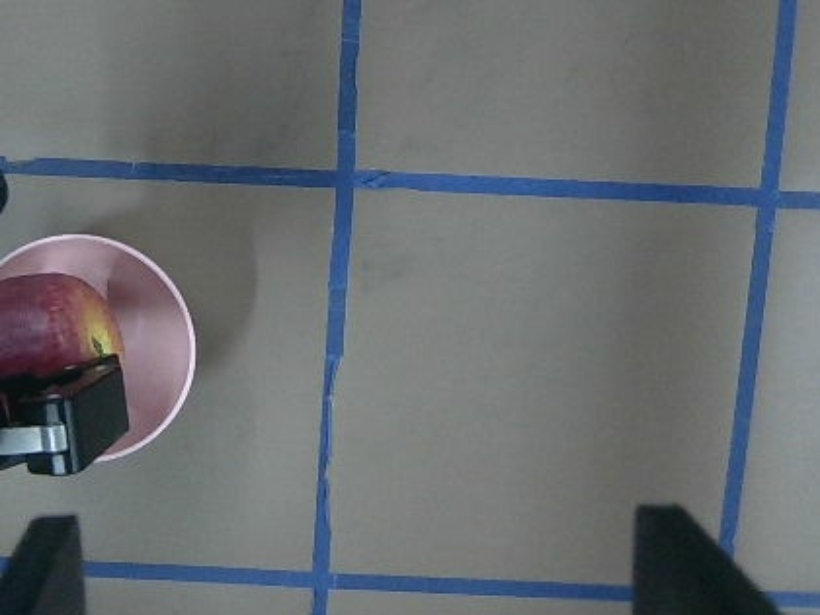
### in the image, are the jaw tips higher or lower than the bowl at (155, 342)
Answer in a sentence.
In the image, the jaw tips appear lower than the bowl at (155, 342).

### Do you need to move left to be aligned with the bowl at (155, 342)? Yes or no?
yes

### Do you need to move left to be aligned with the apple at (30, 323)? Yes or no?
yes

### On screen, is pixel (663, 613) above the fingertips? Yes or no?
No.

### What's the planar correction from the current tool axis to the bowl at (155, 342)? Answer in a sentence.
It's 0.089 meters to the left and 0.056 meters down in the gripper's frame.

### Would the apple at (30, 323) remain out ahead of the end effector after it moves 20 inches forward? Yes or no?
no

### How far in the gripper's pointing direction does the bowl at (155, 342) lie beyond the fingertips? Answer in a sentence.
The forward offset of the bowl at (155, 342) from the gripper's fingertips along the tool axis is 0.348 meters.

